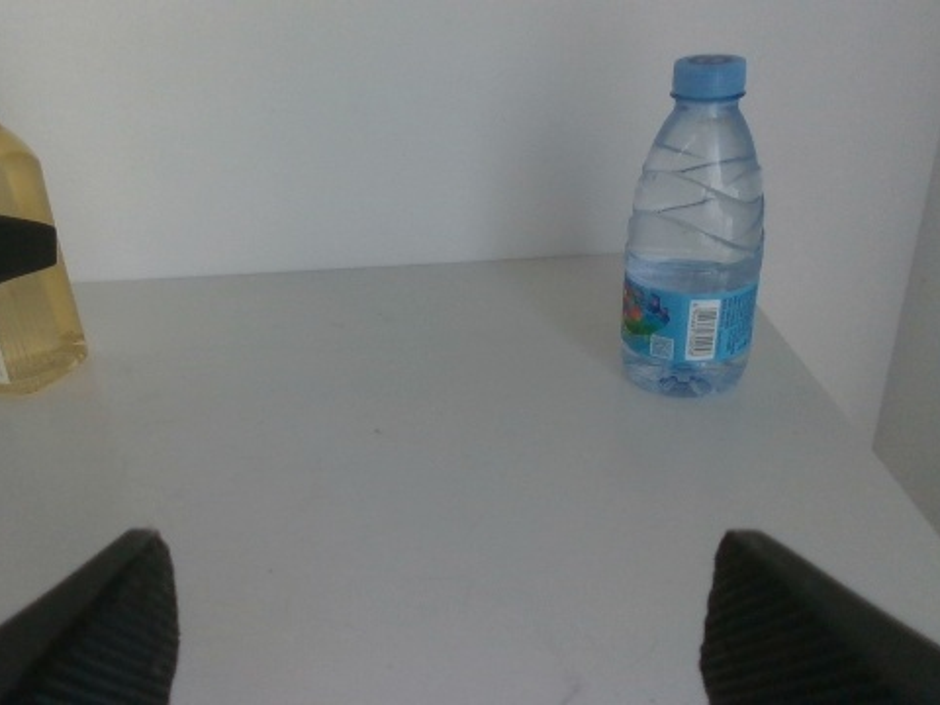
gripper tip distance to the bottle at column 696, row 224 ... 342mm
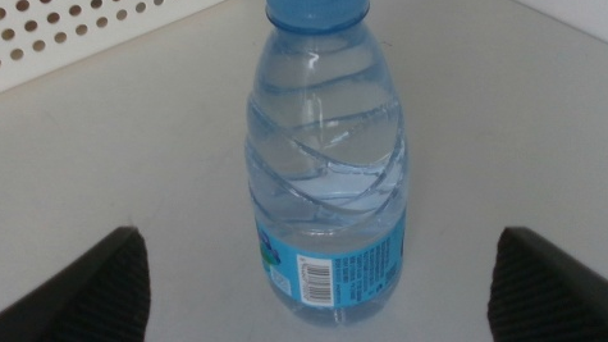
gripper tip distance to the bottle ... 82mm
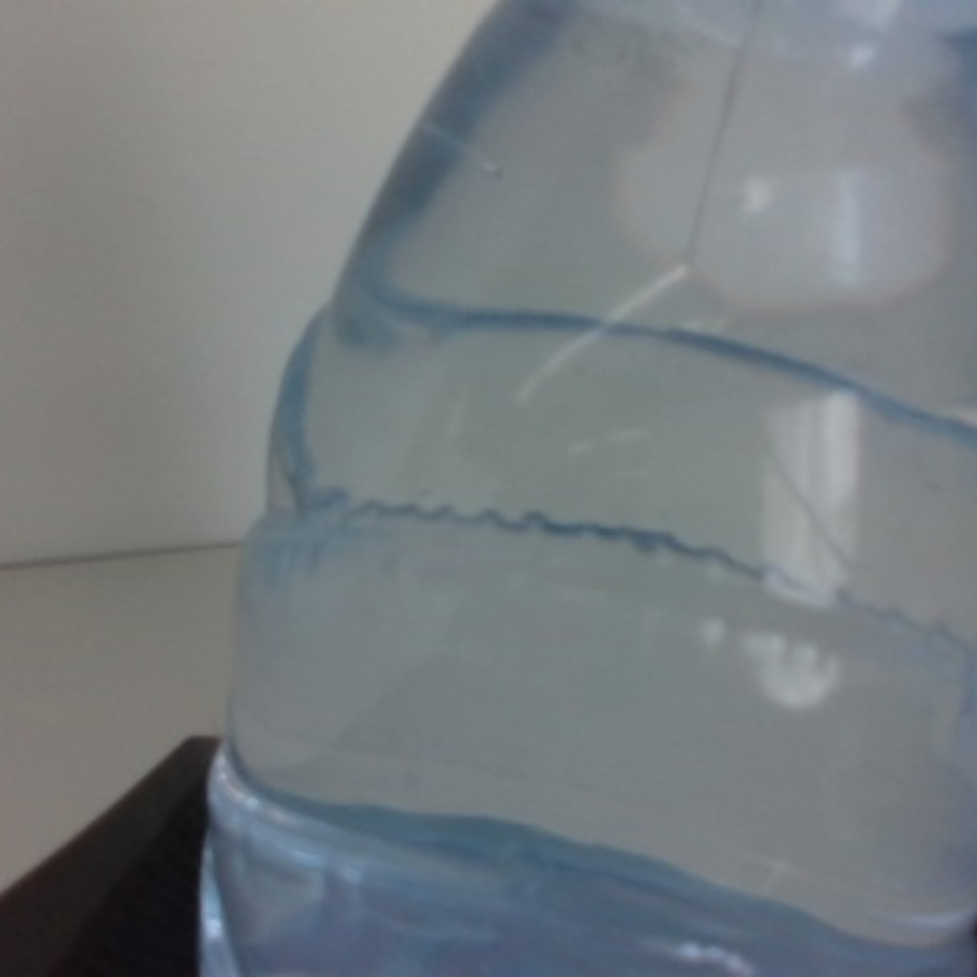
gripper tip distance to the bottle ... 141mm
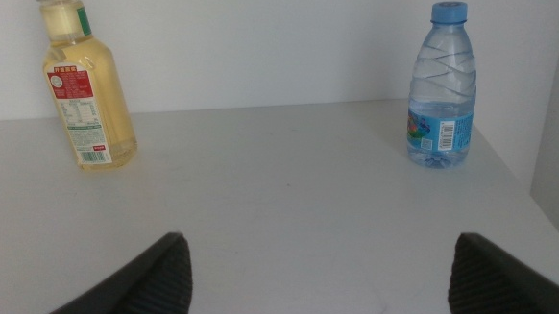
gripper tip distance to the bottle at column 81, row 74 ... 413mm
